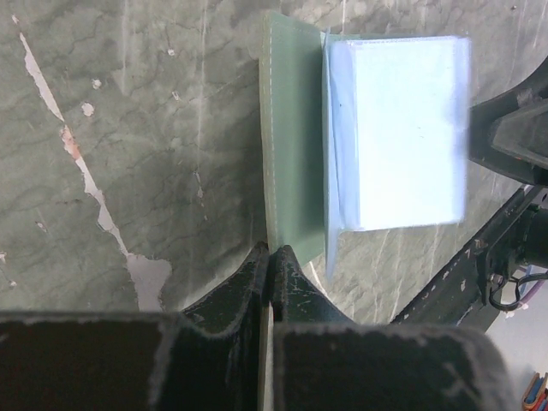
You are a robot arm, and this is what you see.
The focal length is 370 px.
- Find the depth of the surface at (375,24). I need it in cm. Just the number.
= 20.0
- What is the depth value of the surface at (166,163) in cm? Just the number.
= 14.2
- Report the point-to-point distance between the surface at (166,163) and the surface at (250,70). I need it in cm. Just the number.
= 5.4
- Is the surface at (509,65) less than 10 cm out from the lens?
= no
